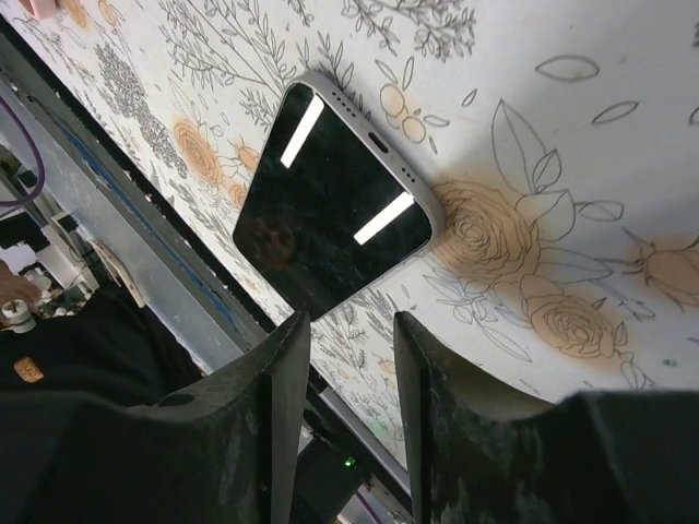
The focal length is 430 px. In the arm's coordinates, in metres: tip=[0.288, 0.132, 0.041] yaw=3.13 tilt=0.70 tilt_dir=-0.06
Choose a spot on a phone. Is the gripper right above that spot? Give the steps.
Phone: pixel (339, 210)
Going straight down, the gripper lands at: (396, 275)
Gap right in the image: about -0.029 m
Gap up in the image: about 0.016 m
Image right, in the arm's axes = (cos(yaw), sin(yaw)) = (cos(3.13), sin(3.13)) = (-1.000, 0.012)
Image up, in the arm's axes = (-sin(yaw), cos(yaw)) = (-0.012, -1.000)
Move = gap right * image right + gap up * image up = -0.029 * (-1.000, 0.012) + 0.016 * (-0.012, -1.000) = (0.029, -0.016) m
Goal = tip + move = (0.288, 0.132) + (0.029, -0.016) = (0.317, 0.116) m
Distance to move = sqrt(0.029^2 + (-0.016)^2) = 0.033 m
Lined up (within 0.02 m)? 0.033 >= 0.02, so no
